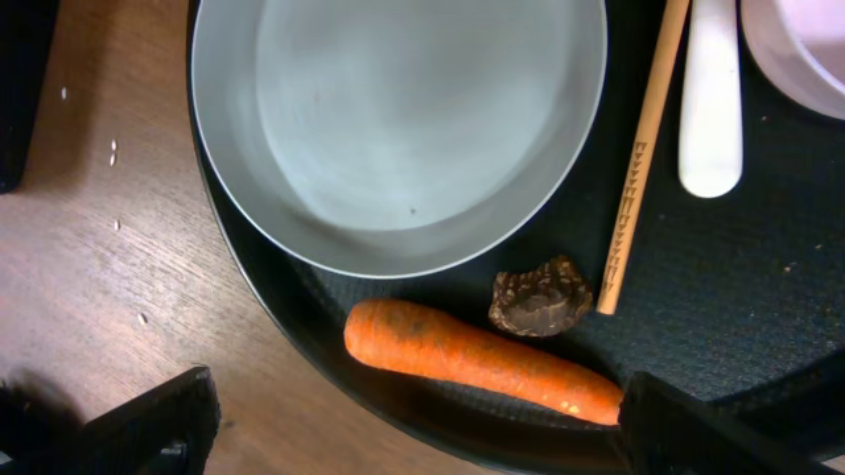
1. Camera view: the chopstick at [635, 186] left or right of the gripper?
Right.
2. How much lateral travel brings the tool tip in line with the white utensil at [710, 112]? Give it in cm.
11.5 cm to the right.
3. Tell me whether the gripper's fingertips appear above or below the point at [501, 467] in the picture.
Above.
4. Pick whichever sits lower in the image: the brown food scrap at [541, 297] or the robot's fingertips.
The robot's fingertips.
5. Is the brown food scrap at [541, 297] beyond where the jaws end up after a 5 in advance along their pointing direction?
No.
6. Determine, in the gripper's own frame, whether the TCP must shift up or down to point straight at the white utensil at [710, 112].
Up.
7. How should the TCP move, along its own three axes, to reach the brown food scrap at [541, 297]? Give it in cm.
5.0 cm to the right, 2.4 cm down and 7.7 cm forward.
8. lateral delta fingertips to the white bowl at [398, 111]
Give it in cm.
1.1 cm to the left.
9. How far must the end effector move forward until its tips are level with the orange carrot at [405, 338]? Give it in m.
Approximately 0.077 m.
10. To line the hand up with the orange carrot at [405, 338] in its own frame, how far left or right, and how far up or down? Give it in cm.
0.6 cm to the left and 4.5 cm down.
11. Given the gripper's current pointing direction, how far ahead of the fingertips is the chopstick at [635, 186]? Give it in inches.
Approximately 3.8 in.
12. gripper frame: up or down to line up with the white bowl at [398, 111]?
Up.
